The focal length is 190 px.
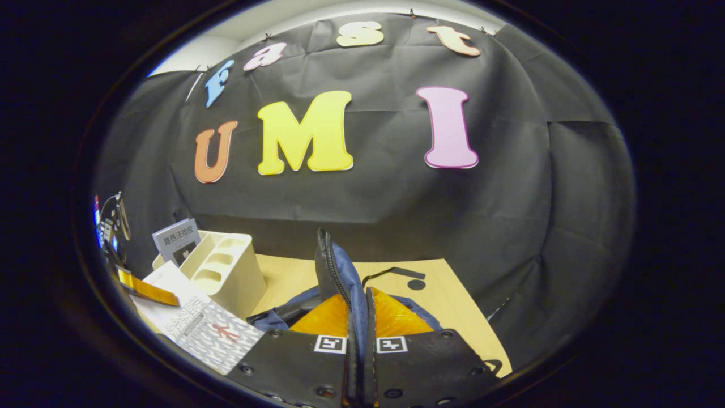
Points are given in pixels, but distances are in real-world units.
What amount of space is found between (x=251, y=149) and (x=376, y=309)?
28.41 inches

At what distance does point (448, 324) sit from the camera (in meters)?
0.344

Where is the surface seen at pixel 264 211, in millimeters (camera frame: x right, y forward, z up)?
(-348, 622, 41)

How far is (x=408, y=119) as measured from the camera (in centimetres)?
45.8

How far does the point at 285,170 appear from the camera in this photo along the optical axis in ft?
1.875

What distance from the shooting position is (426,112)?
0.437 metres

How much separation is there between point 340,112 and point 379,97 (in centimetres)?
13.6

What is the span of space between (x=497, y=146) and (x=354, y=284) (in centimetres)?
62.1

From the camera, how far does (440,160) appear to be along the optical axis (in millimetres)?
467

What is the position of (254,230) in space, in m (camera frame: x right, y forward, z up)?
(-0.414, 0.656, -0.040)

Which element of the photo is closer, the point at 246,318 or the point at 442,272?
the point at 246,318

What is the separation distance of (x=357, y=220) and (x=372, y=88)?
1.615 ft

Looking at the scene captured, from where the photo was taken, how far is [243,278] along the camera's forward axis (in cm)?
36.5

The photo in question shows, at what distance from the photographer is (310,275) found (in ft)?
1.887

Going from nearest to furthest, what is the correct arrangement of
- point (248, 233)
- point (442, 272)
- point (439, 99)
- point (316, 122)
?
point (439, 99)
point (316, 122)
point (442, 272)
point (248, 233)

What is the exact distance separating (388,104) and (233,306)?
0.736 meters

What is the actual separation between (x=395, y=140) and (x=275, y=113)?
17.41 inches

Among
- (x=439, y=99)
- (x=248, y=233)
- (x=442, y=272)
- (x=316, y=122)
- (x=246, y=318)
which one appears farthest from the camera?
(x=248, y=233)

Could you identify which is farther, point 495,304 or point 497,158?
point 495,304

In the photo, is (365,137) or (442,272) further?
(442,272)

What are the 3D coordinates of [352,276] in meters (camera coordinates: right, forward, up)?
(-0.005, 0.133, -0.046)

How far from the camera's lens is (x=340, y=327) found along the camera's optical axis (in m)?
0.086

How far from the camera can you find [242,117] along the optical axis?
532mm
